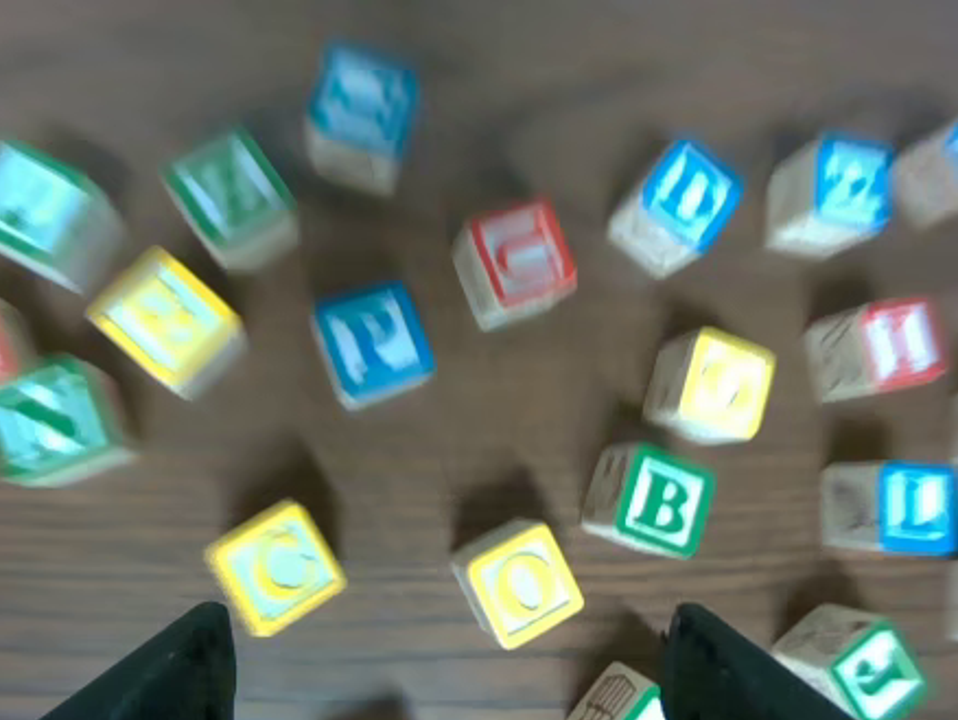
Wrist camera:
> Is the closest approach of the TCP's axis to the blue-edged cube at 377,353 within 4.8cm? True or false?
True.
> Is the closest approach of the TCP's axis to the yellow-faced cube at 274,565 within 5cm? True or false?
False.
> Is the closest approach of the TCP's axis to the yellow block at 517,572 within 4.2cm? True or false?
False.
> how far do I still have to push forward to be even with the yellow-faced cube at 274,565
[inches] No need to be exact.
About 4in.
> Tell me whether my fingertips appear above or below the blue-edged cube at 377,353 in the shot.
Below.
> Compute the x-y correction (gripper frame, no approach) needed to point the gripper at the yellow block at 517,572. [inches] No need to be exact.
1in right, 3in down.
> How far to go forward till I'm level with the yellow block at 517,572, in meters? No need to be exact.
About 0.11m.
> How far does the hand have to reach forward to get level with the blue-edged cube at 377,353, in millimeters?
About 137mm.
